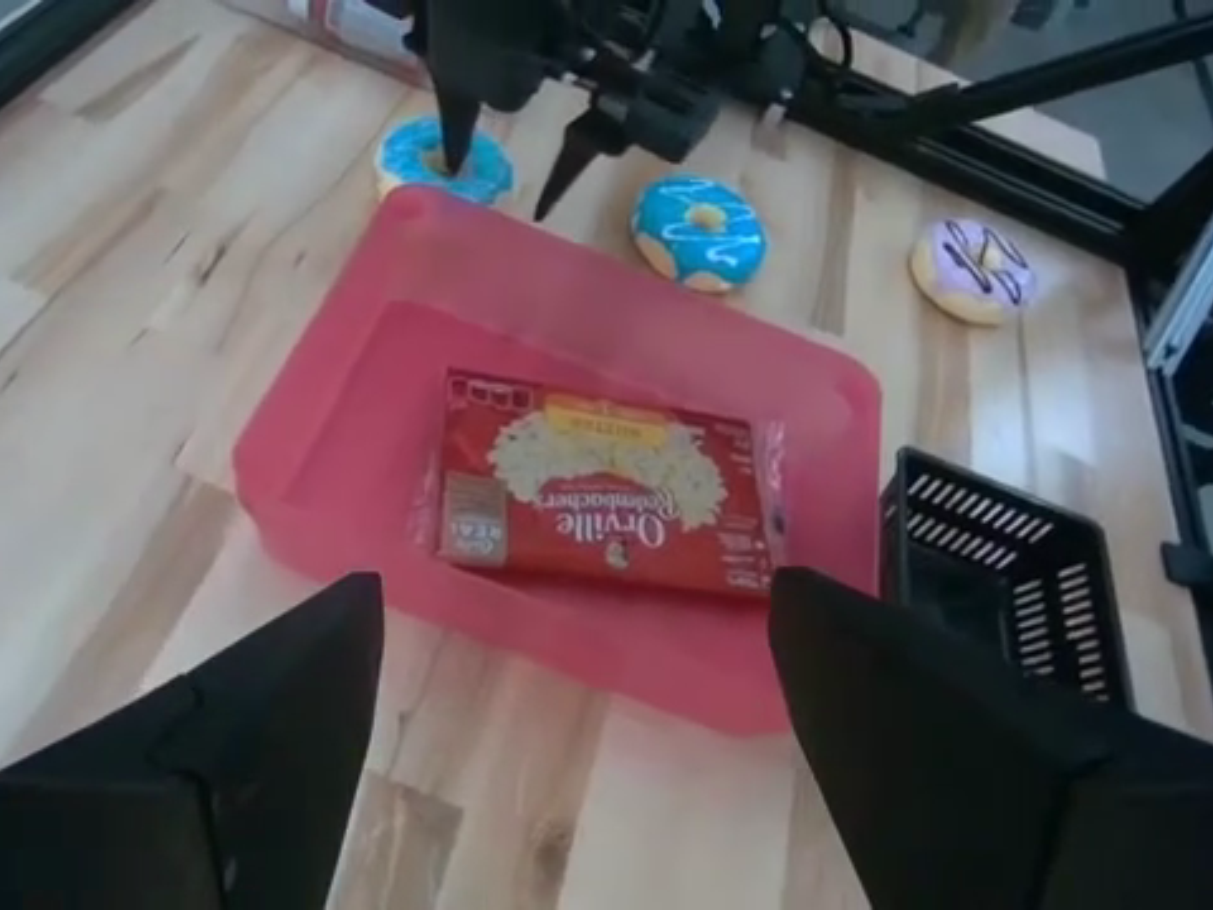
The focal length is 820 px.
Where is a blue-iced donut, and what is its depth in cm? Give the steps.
Position in the image: (696, 226)
Edge pixels: (638, 202), (760, 264)
Size in the image = √((760 - 638)² + (264 - 202)²) = 137 px
Actual size ≈ 8.2 cm
Distance from the camera = focal length × actual size / size in the image = 820 × 8.2 / 137 = 49.1 cm
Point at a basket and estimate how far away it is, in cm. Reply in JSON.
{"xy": [994, 559], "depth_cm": 42.8}
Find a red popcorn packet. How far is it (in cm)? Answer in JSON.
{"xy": [595, 489], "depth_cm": 38.2}
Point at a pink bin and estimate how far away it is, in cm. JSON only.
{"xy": [466, 291], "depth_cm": 42.6}
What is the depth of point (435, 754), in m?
0.318
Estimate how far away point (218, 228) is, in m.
0.432
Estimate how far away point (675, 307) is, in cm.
40.1
